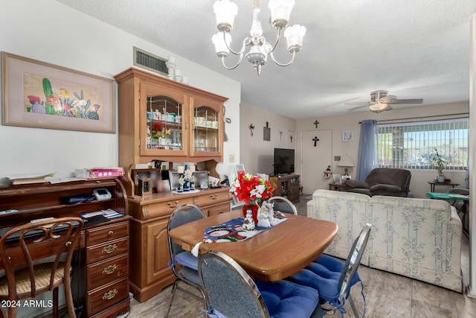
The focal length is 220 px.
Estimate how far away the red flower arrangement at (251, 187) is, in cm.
160.2
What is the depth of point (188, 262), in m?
1.65
